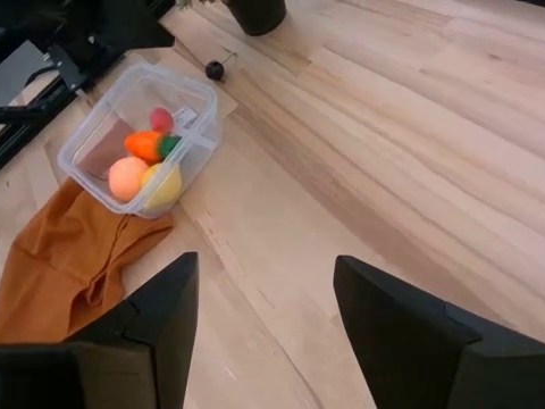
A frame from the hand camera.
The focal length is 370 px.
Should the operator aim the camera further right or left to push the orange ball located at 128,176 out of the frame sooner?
Right
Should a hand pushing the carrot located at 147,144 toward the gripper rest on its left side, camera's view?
Yes
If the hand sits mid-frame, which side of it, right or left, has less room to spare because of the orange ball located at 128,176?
Left
